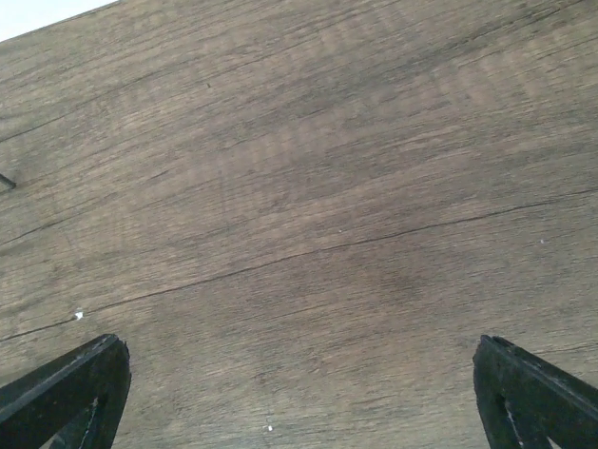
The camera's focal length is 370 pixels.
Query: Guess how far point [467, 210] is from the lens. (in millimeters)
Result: 161 mm
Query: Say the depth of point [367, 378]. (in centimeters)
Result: 15 cm
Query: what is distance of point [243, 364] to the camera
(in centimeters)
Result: 16 cm
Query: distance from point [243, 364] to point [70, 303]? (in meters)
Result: 0.09 m
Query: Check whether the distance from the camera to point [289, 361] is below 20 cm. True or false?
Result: true
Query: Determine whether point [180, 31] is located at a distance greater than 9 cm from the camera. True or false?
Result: true
